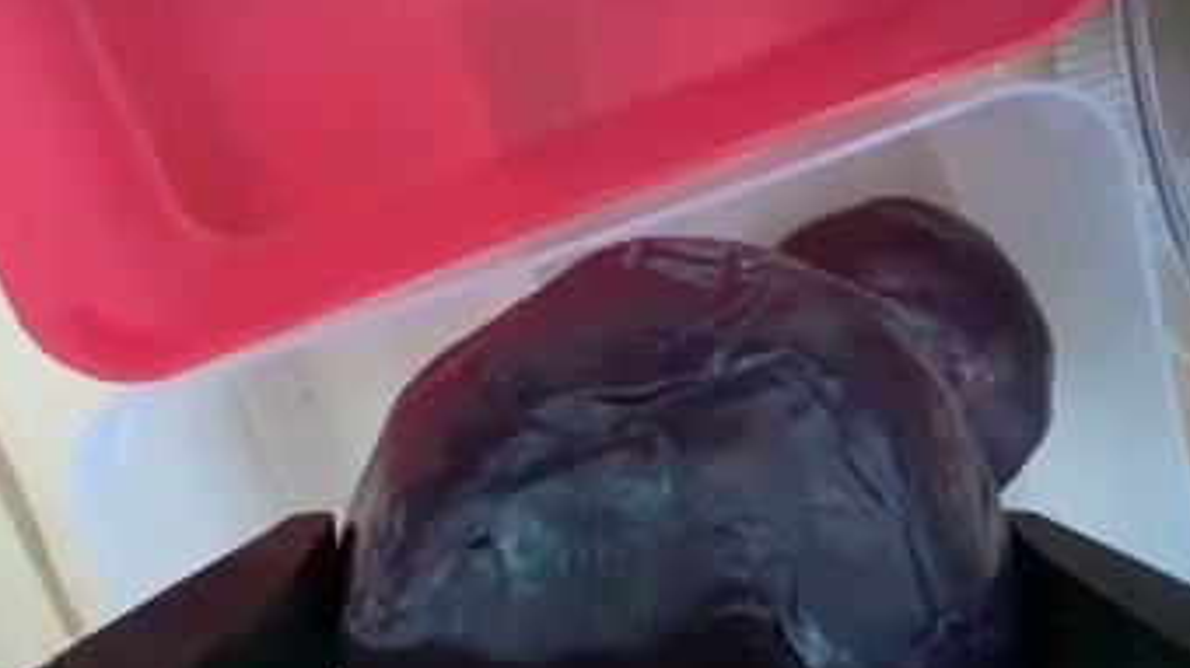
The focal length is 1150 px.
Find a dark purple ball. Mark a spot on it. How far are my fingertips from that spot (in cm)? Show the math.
Where the fingertips would meet: pixel (670, 572), depth ≈ 10.9 cm
Dark purple ball: pixel (673, 578), depth ≈ 8.6 cm
Ahead = object depth - fingertip depth = 8.6 - 10.9 = -2.3 cm
Right of the fingertips ≈ -0.2 cm
Down from the fingertips ≈ -0.3 cm
Straight-line distance = √(ahead² + right² + down²) = √((-2.3)² + (-0.2)² + (-0.3)²) = 2.3 cm
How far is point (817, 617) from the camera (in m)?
0.09
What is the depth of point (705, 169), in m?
0.18
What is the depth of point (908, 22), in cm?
22.4
